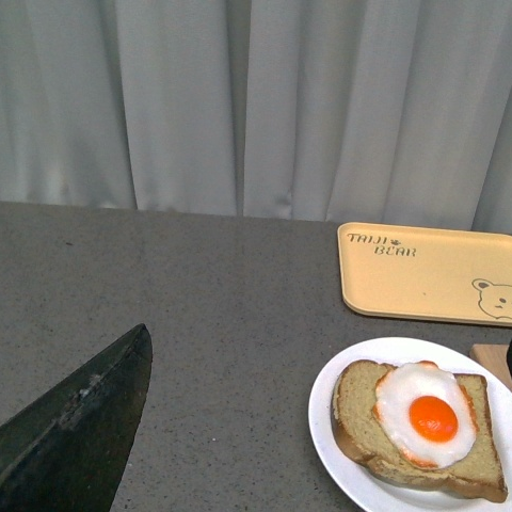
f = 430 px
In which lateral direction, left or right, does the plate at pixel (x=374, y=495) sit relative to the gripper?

Right!

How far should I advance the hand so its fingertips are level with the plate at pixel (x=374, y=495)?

Still 11.4 centimeters.

